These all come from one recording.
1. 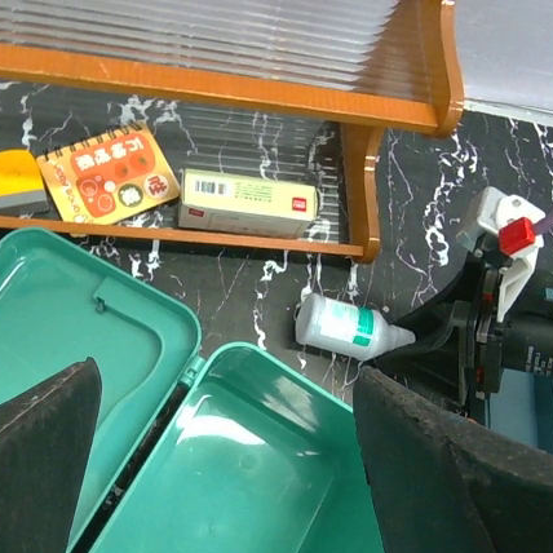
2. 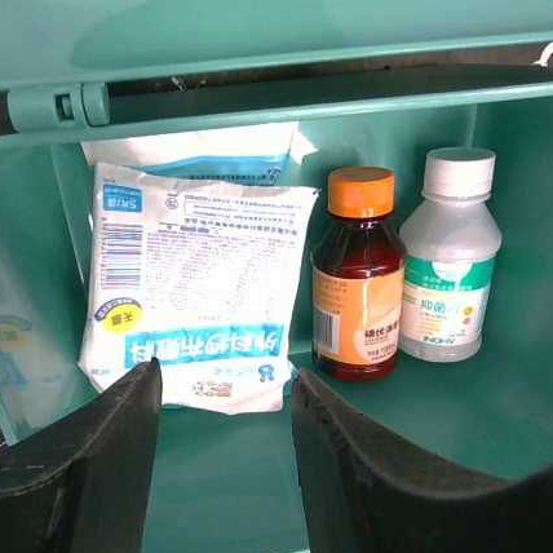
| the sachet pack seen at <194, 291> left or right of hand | left |
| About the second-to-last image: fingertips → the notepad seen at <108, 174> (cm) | 34.7 |
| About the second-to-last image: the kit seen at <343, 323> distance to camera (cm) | 42.4 |
